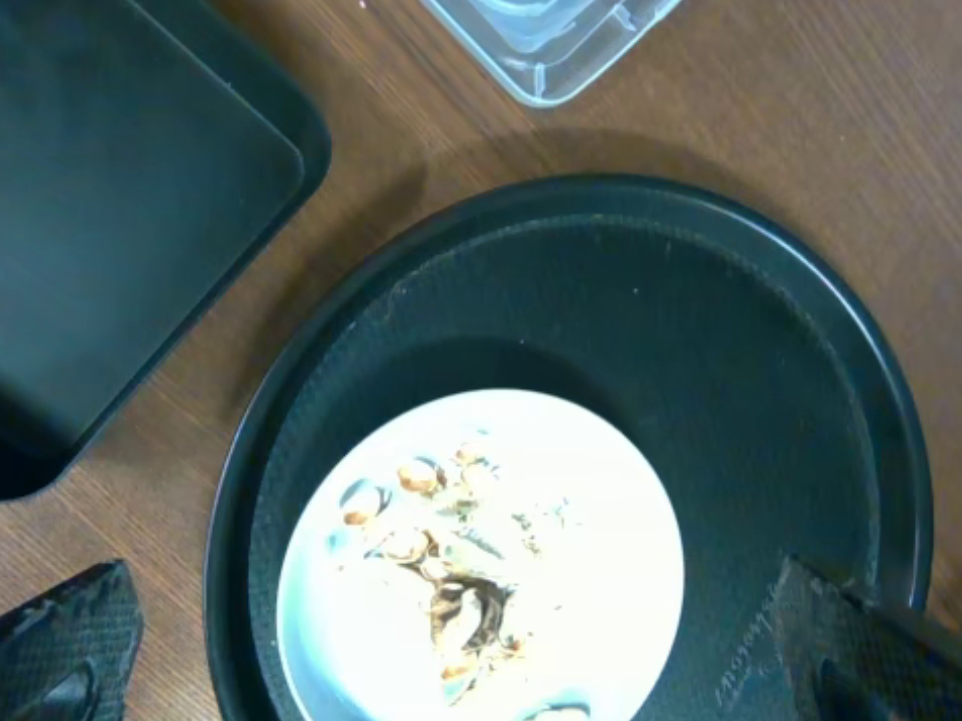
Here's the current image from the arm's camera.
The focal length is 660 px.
Across and up/down, how far is the white plate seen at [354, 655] from where the TCP is pointing? I need it in m. Round it.
=> Left 0.05m, then down 0.18m
